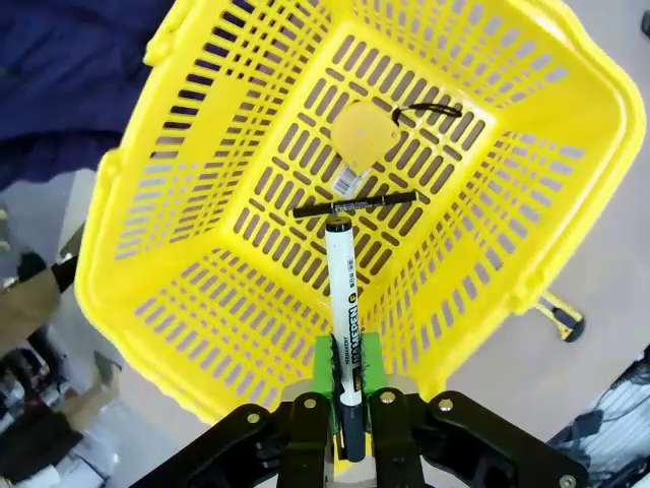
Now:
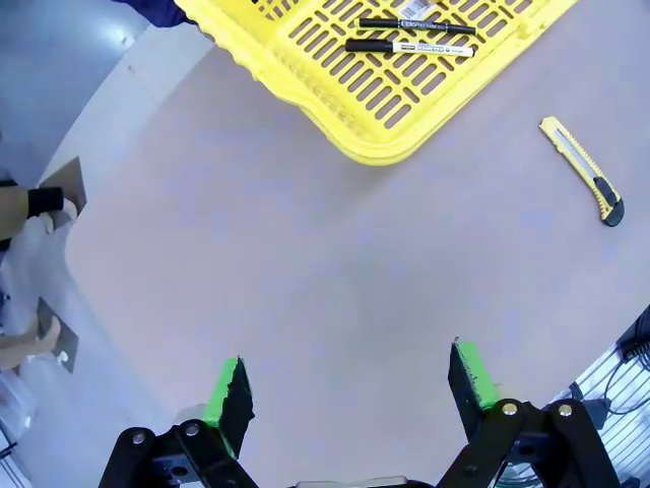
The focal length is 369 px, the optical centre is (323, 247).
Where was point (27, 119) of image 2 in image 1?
[25, 195]
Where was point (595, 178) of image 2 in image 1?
[554, 309]
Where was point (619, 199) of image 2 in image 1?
[579, 320]
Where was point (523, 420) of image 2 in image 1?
on the gripper
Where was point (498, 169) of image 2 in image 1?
hidden
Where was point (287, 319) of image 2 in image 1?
hidden
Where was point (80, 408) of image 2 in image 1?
[160, 435]
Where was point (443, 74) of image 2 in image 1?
[389, 249]
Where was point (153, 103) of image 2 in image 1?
hidden
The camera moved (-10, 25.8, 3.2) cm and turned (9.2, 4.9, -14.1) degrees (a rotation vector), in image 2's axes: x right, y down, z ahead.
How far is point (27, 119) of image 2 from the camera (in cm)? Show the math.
In image 1: (25, 195)
Lens distortion: too large to triangulate
Depth by eye ≈ 159.5 cm
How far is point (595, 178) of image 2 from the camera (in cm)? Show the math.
In image 1: (554, 309)
Lens distortion: too large to triangulate
Depth by eye ≈ 31.7 cm
